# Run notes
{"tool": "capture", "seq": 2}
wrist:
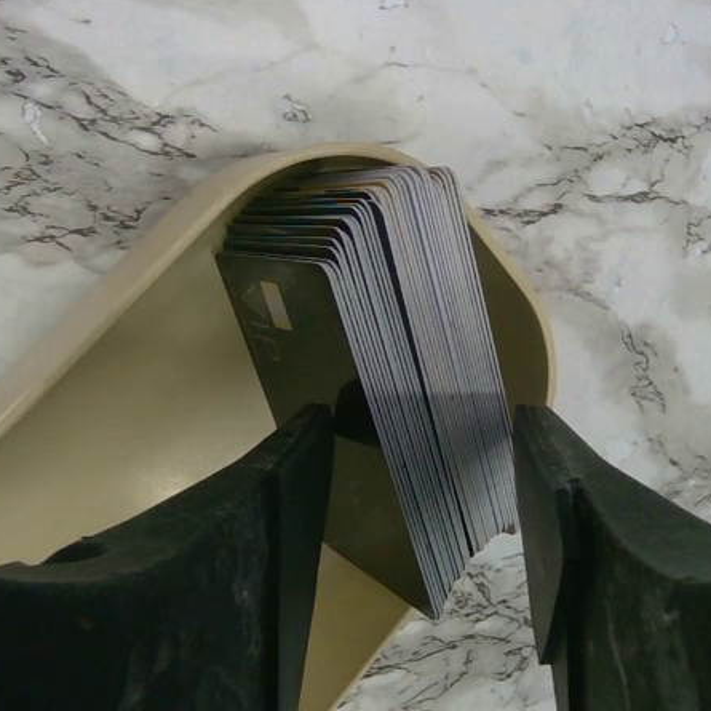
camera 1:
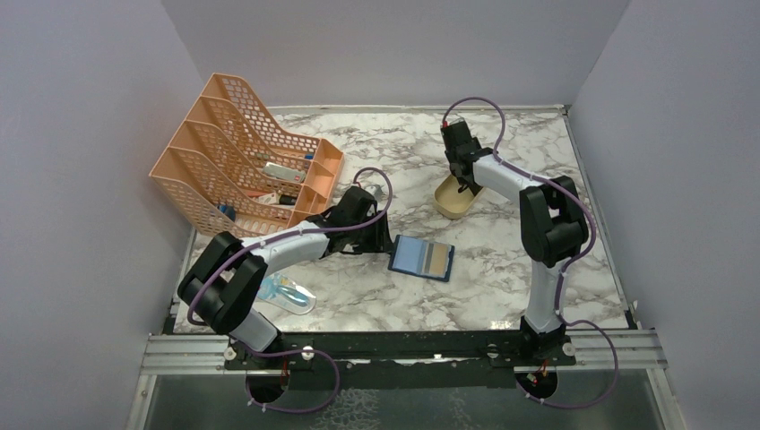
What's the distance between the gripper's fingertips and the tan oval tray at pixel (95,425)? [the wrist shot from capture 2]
~8.0 cm
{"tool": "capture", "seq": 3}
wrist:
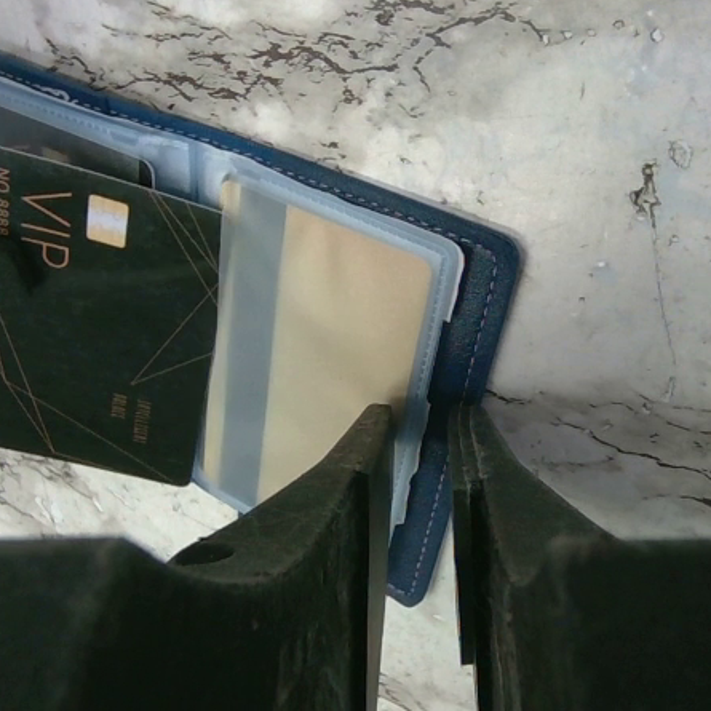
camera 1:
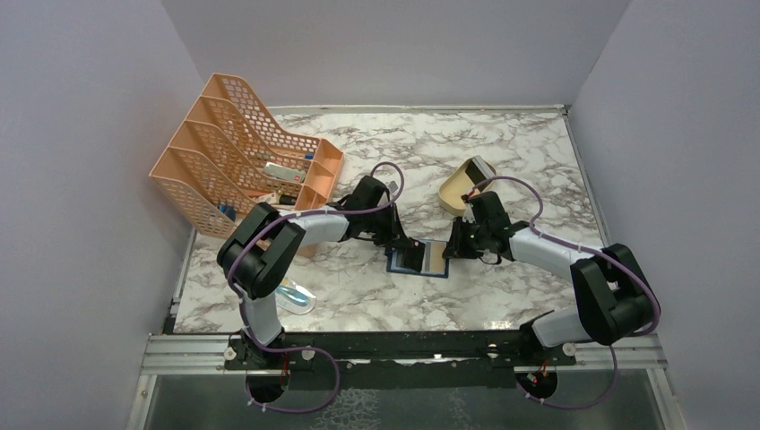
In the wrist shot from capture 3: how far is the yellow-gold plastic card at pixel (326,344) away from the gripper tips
~2.7 cm
